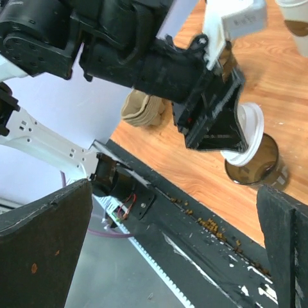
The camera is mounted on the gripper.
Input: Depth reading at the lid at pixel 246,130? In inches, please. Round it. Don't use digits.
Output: Thirteen inches.
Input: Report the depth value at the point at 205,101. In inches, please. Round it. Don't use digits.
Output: Eleven inches.
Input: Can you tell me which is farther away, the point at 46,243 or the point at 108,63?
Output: The point at 108,63.
